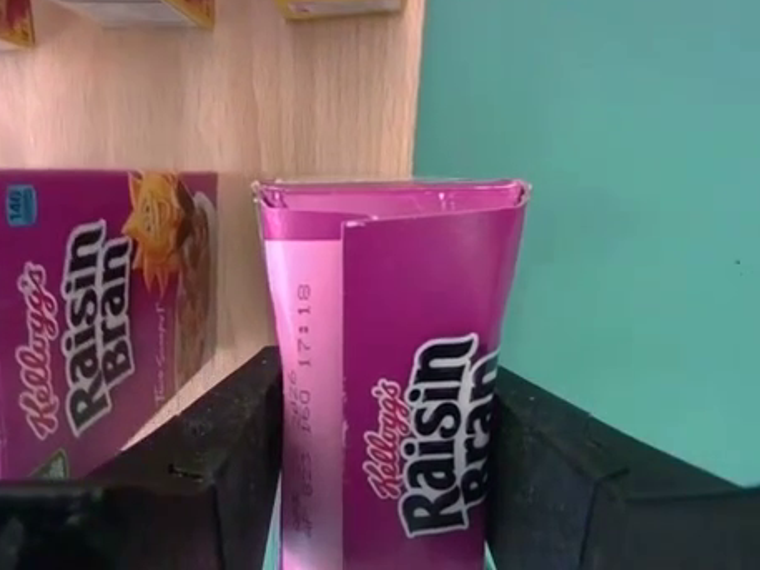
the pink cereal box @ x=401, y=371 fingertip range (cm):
3.3
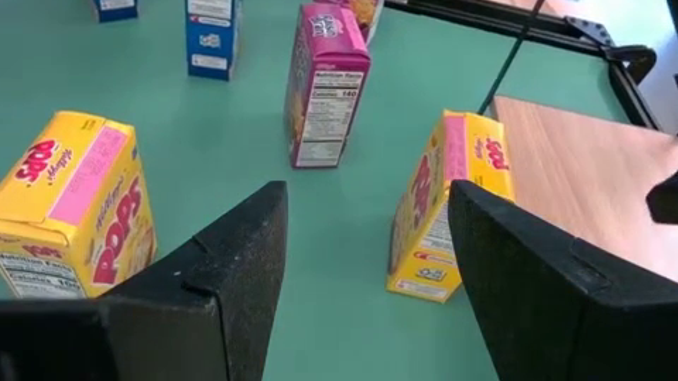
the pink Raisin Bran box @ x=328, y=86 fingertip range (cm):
23.0
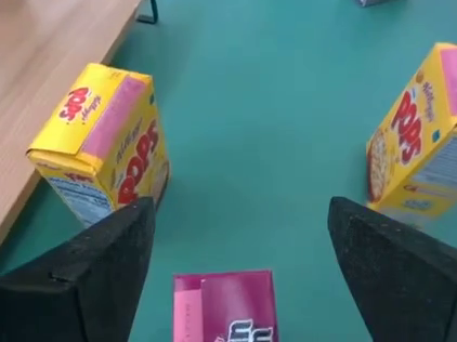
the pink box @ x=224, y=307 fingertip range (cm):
5.1
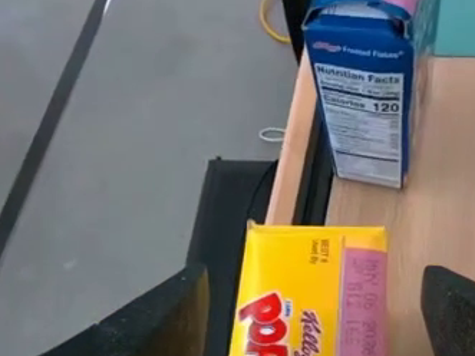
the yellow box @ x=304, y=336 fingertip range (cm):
1.8
